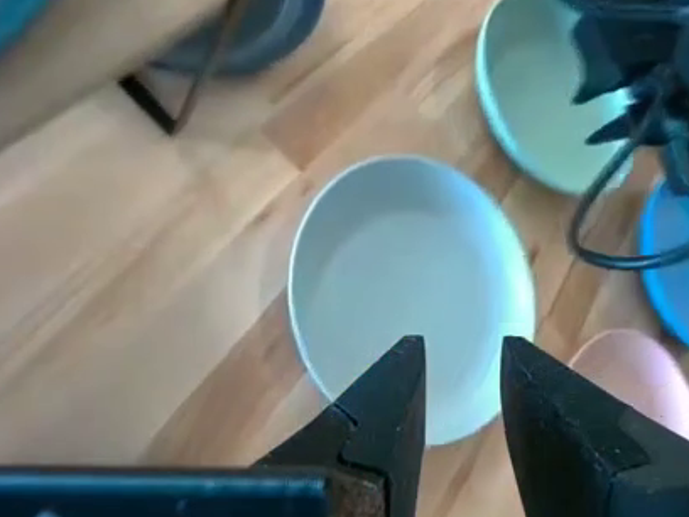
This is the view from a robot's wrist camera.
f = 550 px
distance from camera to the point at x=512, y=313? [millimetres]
411 mm, roughly.

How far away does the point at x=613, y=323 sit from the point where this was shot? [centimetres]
Approximately 48.3 cm.

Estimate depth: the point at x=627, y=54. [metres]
About 0.281 m from the camera.

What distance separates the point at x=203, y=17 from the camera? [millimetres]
I'd estimate 210 mm.

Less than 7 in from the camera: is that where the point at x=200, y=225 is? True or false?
false

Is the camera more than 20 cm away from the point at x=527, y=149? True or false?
true

